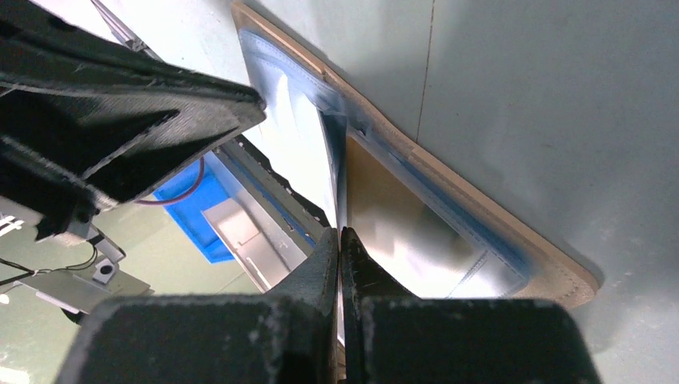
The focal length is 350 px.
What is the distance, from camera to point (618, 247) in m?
0.071

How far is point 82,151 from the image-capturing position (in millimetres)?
146

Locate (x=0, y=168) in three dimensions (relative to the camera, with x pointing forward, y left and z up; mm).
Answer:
(136, 136, 10)

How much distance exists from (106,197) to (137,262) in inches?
60.28

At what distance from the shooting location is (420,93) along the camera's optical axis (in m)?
0.090

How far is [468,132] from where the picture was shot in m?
0.085

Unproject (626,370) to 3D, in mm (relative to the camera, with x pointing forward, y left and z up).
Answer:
(90, -75, -47)

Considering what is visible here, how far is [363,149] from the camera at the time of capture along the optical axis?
125mm

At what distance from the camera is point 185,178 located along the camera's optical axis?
2.036 feet

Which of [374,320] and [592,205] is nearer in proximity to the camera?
[374,320]

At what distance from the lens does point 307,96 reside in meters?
0.136

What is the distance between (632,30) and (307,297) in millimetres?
72

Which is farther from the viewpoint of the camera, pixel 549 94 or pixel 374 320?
pixel 549 94

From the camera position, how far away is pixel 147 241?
4.817 ft

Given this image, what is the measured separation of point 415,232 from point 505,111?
65 millimetres

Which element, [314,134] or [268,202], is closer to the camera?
[314,134]

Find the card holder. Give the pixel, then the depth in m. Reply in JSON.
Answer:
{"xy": [560, 276], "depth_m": 0.086}

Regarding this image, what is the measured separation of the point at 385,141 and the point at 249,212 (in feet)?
1.665
